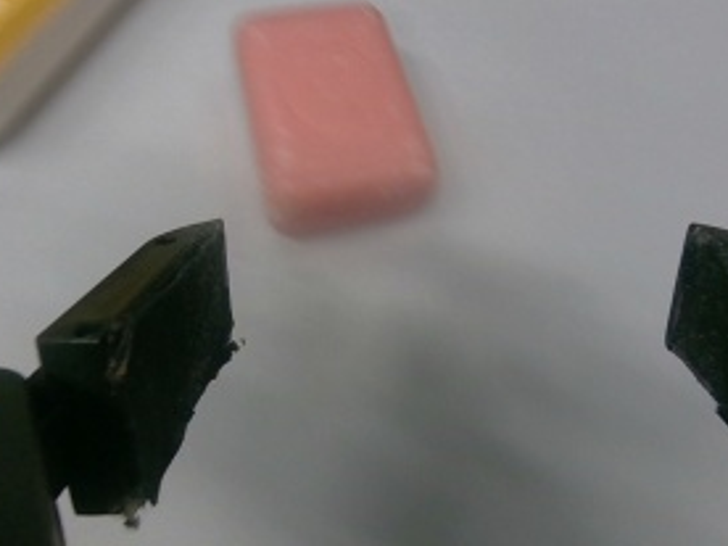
gripper aperture needed for the pink soap bar at (338, 114)? No need to be exact. Say it as you would aloud. Fifty-one millimetres
